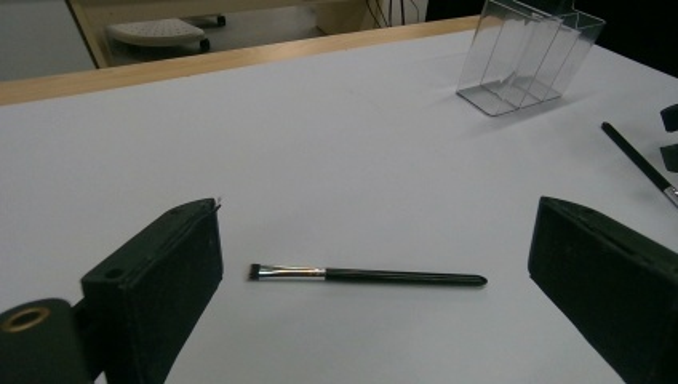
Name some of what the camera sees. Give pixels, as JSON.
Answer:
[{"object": "clear divided organizer", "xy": [530, 55]}]

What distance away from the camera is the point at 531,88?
14.34 inches

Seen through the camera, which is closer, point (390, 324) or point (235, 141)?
point (390, 324)

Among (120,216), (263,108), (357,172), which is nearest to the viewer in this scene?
(120,216)

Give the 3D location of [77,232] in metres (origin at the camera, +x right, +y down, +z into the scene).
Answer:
(-0.171, 0.027, 0.224)

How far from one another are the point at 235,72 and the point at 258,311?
0.952 ft

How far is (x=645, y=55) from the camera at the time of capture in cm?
83.9

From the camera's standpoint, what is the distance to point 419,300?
20.9 centimetres

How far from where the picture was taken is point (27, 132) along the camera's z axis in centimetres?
29.1

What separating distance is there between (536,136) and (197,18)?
210.7 centimetres

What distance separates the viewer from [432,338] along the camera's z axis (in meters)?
0.19

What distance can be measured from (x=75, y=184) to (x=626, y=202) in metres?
0.43

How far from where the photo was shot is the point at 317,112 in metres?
0.35

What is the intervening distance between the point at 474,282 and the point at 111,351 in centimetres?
20.3

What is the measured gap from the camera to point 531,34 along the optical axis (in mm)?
305

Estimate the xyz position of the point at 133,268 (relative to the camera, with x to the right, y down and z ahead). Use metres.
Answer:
(-0.037, 0.014, 0.061)

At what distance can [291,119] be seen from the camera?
0.34 metres

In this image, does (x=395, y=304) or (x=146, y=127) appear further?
(x=146, y=127)
